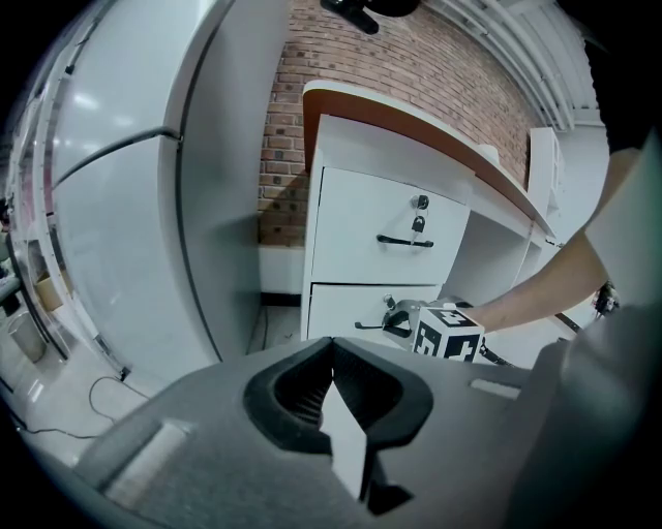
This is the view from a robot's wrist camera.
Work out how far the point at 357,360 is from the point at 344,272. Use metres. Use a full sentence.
A string stretched from the point at 357,360 to the point at 344,272 would measure 0.184 metres.
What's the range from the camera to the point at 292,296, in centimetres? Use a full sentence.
The z-distance from the camera to the point at 292,296 is 85.6 centimetres.
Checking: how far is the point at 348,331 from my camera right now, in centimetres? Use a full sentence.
The estimated depth of the point at 348,331 from the camera is 32.5 centimetres.
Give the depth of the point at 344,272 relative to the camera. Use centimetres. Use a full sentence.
The z-distance from the camera to the point at 344,272 is 25.7 centimetres.
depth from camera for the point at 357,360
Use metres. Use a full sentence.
In camera coordinates, the point at 357,360 has a depth of 0.078 metres.
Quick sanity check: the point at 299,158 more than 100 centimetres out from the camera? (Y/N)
N
